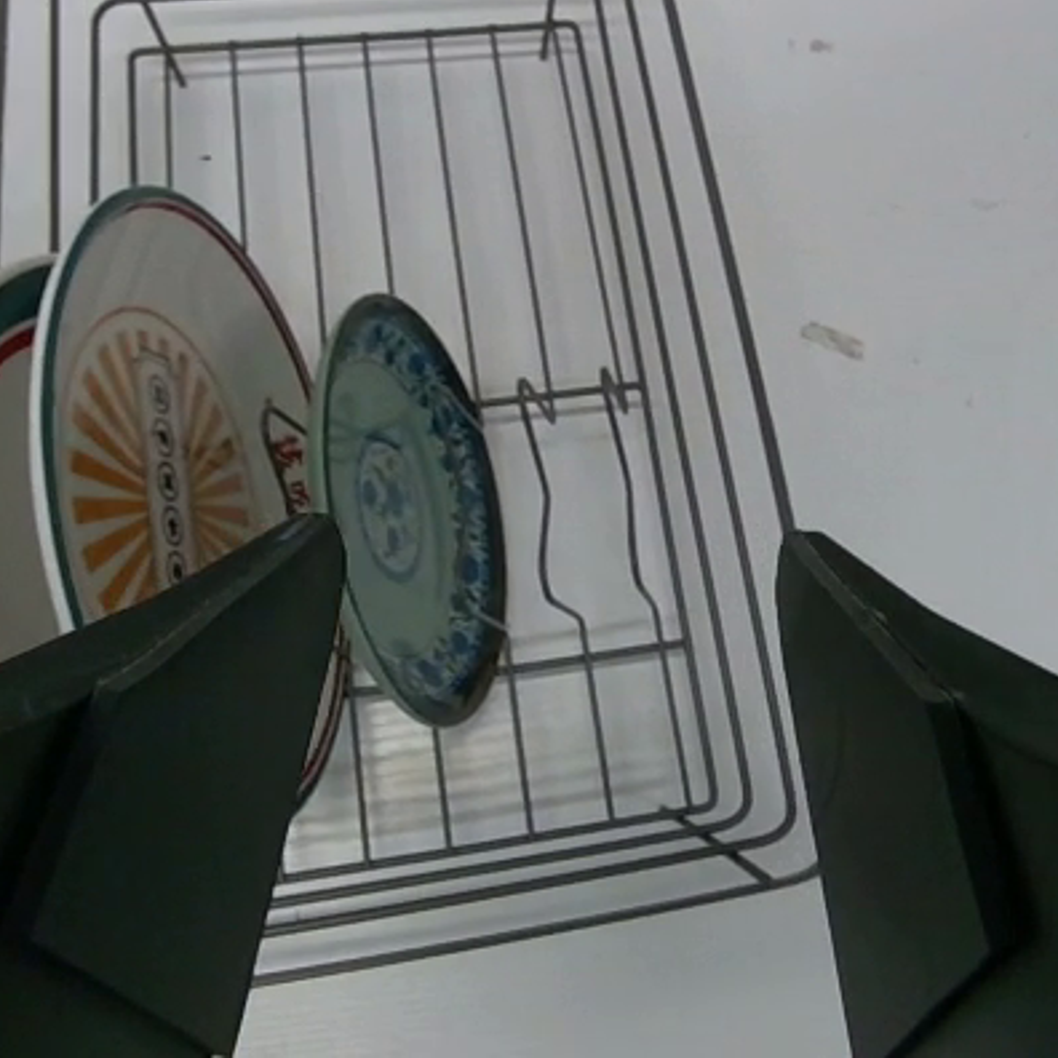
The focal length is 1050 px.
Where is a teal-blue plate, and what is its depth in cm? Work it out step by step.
Pixel: (402, 471)
Edges: (361, 300), (459, 719)
Apparent span = sqrt((459 - 361)^2 + (719 - 300)^2) = 430 px
Actual span ≈ 14.6 cm
Depth = focal length * actual span / apparent span = 1050 * 14.6 / 430 = 35.7 cm
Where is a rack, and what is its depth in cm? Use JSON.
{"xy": [402, 54], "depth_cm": 51.5}
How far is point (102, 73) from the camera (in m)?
0.491
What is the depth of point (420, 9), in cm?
52.4
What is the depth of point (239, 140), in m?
0.488
